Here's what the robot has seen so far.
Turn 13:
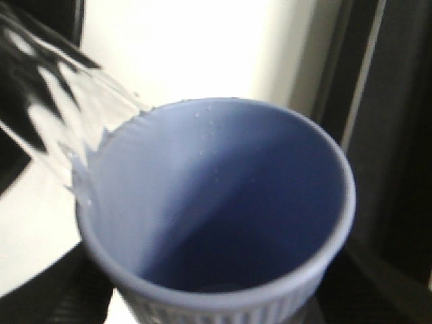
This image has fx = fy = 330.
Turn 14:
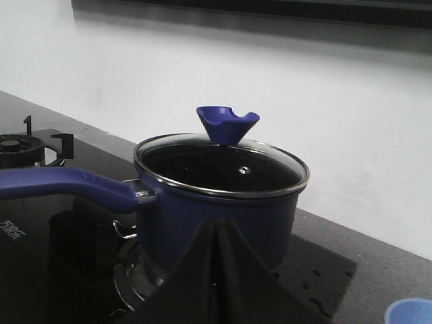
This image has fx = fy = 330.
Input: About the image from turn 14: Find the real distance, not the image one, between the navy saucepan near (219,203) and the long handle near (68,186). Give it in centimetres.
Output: 12.4 centimeters
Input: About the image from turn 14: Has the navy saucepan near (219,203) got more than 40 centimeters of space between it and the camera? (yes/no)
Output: no
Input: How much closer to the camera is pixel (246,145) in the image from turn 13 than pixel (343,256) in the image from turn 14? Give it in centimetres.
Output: 31.3 centimeters
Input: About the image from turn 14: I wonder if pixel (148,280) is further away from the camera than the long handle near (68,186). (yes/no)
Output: yes
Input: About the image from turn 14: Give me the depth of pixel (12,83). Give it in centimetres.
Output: 106.0 centimeters
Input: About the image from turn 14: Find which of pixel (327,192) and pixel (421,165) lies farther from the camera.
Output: pixel (327,192)
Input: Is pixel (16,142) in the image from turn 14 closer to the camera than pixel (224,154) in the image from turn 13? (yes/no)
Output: no
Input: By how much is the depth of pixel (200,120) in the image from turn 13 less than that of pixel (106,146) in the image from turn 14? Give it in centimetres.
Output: 61.3 centimeters
